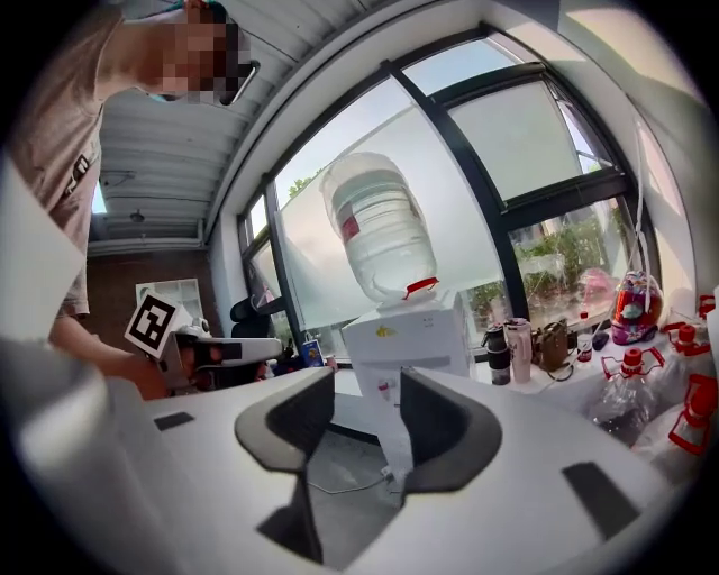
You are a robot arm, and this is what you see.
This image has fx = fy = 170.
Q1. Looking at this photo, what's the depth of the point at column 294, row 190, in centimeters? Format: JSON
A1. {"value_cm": 143.6}

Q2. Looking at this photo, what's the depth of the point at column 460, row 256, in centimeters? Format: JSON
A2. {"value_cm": 79.5}

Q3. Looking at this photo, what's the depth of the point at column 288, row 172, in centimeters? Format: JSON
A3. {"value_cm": 146.8}

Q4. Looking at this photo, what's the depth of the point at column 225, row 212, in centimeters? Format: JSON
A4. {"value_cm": 188.7}

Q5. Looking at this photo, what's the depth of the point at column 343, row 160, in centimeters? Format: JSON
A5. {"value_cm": 43.2}

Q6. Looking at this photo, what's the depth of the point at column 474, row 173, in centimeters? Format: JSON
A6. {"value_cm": 62.9}

